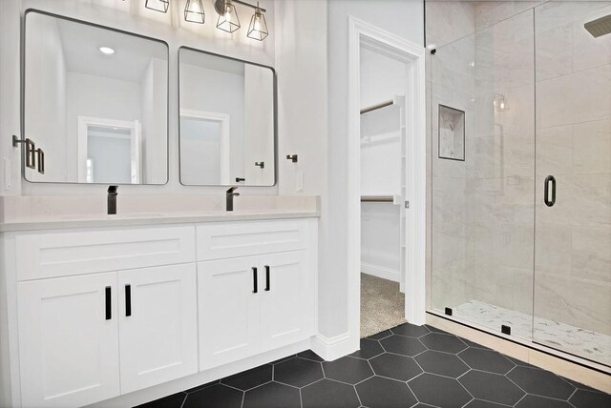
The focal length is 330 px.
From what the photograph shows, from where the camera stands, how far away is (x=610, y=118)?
224 cm

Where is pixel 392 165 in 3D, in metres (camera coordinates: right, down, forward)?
(0.95, -0.42, 3.55)

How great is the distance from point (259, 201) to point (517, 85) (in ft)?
7.49

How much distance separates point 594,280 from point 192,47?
3.24m

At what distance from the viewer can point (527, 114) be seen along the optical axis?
259 centimetres

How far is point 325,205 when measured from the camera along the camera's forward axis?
2018mm

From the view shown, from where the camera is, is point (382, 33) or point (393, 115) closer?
point (382, 33)

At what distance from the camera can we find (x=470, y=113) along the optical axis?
9.19ft

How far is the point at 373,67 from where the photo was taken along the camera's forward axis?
378 cm

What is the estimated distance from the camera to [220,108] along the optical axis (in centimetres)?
224

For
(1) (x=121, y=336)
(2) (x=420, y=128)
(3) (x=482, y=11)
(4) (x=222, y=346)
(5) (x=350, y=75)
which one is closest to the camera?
(1) (x=121, y=336)

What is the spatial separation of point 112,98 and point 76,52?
286 mm

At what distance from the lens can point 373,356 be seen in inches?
79.8

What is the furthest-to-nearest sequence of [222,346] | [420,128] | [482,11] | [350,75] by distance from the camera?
[482,11], [420,128], [350,75], [222,346]

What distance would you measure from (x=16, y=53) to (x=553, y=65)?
341 centimetres

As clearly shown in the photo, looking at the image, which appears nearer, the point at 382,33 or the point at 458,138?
the point at 382,33

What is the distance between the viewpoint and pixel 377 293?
3209 mm

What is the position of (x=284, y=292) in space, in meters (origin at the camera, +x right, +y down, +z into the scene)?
(-0.13, 0.52, 1.92)

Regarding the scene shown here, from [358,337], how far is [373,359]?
7.0 inches

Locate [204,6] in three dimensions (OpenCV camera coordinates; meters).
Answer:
(-0.67, -1.33, 2.19)

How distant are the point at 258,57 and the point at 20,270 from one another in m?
1.91

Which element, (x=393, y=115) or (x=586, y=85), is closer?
(x=586, y=85)

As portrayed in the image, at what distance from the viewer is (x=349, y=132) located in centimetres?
207
